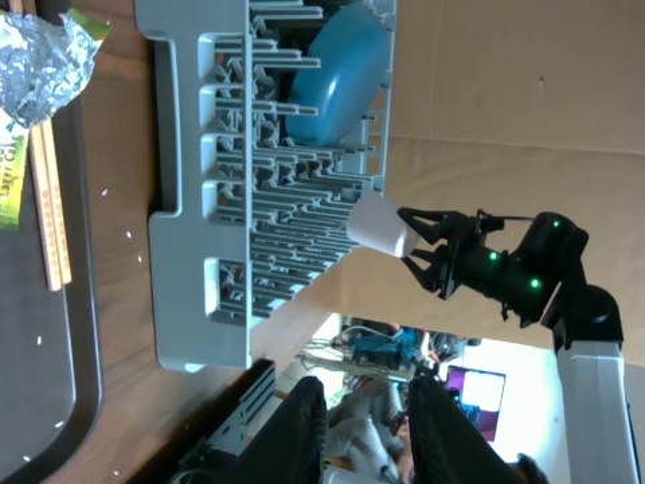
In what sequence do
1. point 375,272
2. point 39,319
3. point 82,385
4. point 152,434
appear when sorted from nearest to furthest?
point 39,319 < point 82,385 < point 152,434 < point 375,272

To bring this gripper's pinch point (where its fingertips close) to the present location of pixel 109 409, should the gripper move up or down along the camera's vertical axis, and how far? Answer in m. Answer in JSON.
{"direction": "down", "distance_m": 0.115}

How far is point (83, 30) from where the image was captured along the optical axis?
26.6 cm

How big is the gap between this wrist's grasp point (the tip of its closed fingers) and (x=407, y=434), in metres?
2.044

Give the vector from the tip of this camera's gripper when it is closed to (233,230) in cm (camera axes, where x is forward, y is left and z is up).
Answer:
(29.8, 8.6, 4.4)

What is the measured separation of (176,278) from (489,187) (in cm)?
61.9

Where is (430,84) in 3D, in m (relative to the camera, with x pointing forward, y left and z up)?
(0.807, -0.205, 0.298)

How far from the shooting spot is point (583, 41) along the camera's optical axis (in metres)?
0.694

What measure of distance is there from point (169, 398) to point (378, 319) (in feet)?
1.876

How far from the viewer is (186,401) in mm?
511

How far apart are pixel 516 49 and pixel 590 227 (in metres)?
0.353

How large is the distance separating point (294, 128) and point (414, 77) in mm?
363

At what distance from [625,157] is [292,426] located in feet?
2.812

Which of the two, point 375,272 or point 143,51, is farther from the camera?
point 375,272

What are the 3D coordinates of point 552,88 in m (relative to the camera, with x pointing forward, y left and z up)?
(0.730, -0.407, 0.272)

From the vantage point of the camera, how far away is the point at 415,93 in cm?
82.1

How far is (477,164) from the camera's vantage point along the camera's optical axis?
81.2 centimetres

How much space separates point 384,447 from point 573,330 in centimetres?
160.2

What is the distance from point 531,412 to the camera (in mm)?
2703

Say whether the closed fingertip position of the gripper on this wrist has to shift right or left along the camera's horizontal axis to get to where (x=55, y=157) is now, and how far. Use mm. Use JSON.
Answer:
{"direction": "left", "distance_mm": 192}

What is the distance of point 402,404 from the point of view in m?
2.017

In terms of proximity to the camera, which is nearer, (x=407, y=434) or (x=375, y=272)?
(x=375, y=272)

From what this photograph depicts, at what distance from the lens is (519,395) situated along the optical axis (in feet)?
8.880

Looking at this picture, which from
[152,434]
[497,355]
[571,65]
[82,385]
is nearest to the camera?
[82,385]

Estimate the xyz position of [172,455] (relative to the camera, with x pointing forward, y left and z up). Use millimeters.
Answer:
(501, 165, -237)

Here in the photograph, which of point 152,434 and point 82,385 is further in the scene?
point 152,434

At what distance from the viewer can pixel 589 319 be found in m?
0.432
